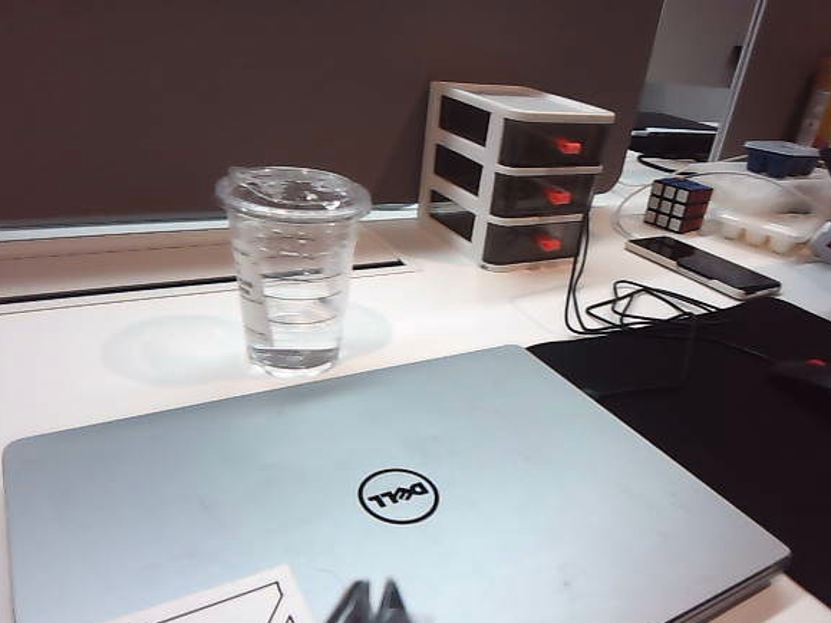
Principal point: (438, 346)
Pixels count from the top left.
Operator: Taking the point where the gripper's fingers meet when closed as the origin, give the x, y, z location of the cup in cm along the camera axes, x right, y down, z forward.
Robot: (-7.9, -8.4, 30.5)
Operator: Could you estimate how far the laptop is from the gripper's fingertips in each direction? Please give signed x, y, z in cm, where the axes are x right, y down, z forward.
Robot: (-1.0, 3.8, 22.2)
